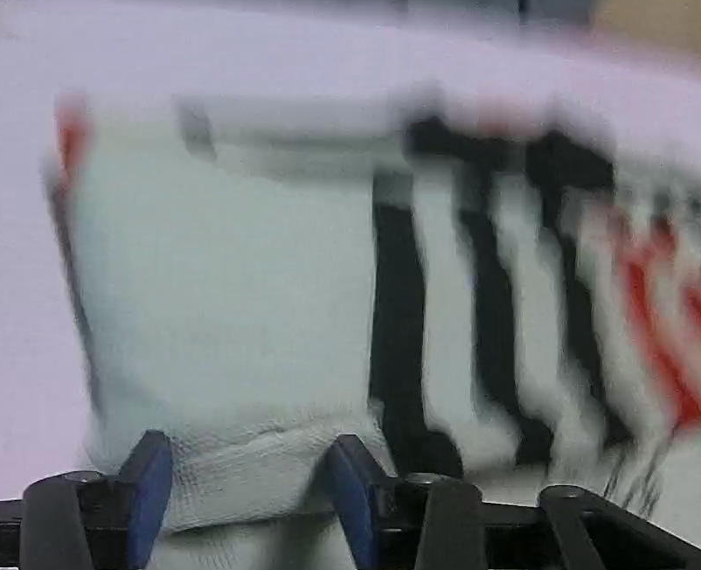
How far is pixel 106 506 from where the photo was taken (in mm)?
96

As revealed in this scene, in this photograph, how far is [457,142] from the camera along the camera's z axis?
361mm

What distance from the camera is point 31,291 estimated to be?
206mm

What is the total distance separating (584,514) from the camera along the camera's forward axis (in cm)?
9.2

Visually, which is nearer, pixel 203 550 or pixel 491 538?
pixel 491 538

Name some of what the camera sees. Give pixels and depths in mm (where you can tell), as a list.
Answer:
- ribbed cuff (255, 476)
- small pale knit sweater (220, 292): 211 mm

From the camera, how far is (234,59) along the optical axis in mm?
404

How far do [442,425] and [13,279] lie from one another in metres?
0.15

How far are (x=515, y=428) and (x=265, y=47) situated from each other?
1.086 ft

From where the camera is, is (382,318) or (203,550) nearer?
(203,550)

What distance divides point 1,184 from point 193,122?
3.98 inches

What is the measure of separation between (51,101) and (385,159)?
179 mm

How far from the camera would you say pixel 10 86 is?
31.7 centimetres

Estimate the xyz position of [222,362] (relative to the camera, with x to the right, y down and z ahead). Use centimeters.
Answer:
(-3.7, 2.3, 18.7)

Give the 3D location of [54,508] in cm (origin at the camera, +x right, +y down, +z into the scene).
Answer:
(-4.3, 3.3, 8.5)

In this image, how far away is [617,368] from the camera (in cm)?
22.8

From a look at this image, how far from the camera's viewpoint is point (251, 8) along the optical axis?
50.1 centimetres
